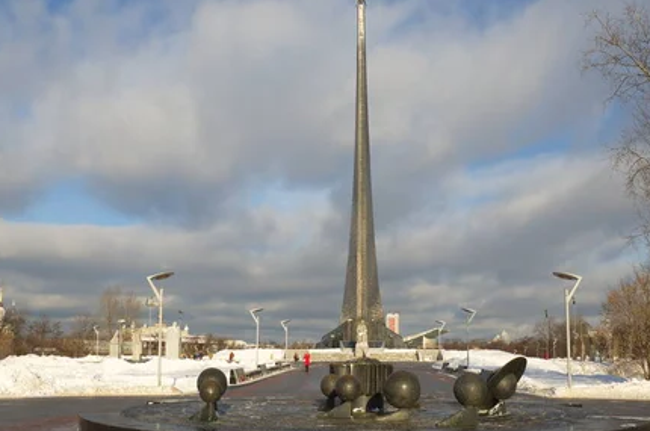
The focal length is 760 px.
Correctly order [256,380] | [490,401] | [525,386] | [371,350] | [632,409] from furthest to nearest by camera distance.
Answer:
[371,350] > [256,380] > [525,386] > [632,409] > [490,401]

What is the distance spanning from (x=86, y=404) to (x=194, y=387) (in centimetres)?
714

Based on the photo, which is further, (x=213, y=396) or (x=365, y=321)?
(x=365, y=321)

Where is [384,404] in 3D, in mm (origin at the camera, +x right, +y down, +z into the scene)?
(1279, 4043, 16327)

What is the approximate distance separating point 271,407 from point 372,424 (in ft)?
15.6

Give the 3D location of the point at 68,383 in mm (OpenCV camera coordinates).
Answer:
(-9199, 6028, 27569)

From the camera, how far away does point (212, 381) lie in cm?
1288

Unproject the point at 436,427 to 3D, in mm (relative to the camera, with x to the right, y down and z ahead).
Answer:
(1717, 3269, 11774)

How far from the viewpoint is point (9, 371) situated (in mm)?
26247

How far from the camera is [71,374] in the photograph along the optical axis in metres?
36.2

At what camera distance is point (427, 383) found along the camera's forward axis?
30758mm

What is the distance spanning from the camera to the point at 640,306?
33.2m

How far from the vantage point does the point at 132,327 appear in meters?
79.1

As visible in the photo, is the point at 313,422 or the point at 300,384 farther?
the point at 300,384

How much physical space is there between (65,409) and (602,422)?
512 inches

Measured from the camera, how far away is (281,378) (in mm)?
34812

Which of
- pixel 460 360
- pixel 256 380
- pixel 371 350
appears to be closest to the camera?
pixel 256 380

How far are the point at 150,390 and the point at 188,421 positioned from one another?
43.8 ft

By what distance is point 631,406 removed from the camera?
67.2ft

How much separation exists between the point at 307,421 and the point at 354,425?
1215 mm

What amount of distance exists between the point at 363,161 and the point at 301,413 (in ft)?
185

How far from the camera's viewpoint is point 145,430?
10951mm

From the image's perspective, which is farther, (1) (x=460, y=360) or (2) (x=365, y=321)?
(2) (x=365, y=321)
